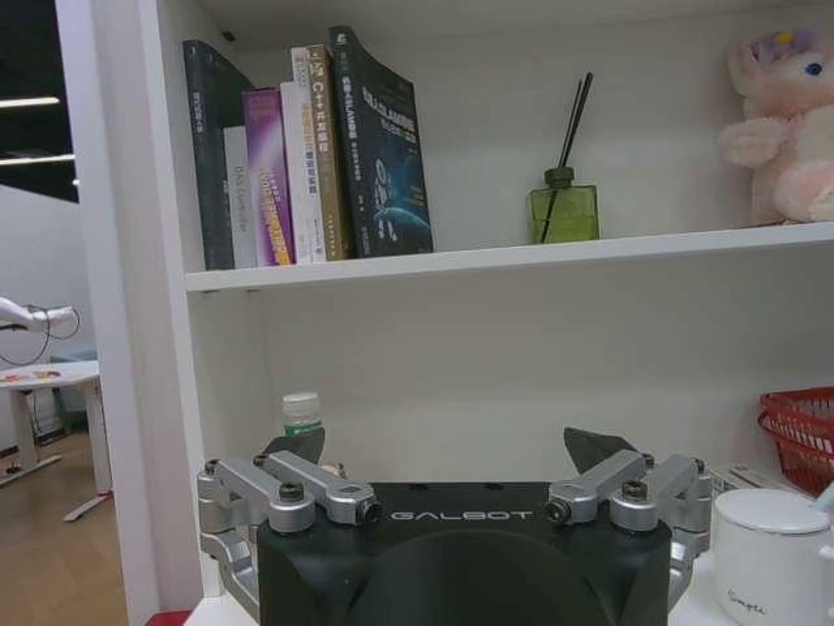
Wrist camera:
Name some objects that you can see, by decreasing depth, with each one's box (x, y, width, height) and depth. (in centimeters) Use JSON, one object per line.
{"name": "white table", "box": [0, 361, 112, 161], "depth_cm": 274.9}
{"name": "green glass reed diffuser", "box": [528, 73, 71, 171], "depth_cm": 71.1}
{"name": "pink plush toy", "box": [719, 30, 115, 194], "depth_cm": 64.9}
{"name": "red plastic basket", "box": [758, 387, 76, 109], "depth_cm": 64.6}
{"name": "dark blue book", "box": [330, 26, 104, 231], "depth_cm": 61.3}
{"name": "white book", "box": [223, 127, 35, 142], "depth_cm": 59.2}
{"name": "dark blue book", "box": [184, 40, 68, 230], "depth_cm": 57.5}
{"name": "purple book", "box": [244, 87, 52, 179], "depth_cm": 57.2}
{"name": "white book", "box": [280, 82, 34, 183], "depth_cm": 57.2}
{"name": "brown book", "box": [308, 44, 45, 217], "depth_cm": 55.6}
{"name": "plastic bottle", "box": [283, 393, 39, 44], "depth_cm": 55.6}
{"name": "white book", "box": [291, 47, 35, 215], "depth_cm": 49.0}
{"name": "white mug", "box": [713, 489, 121, 137], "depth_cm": 41.4}

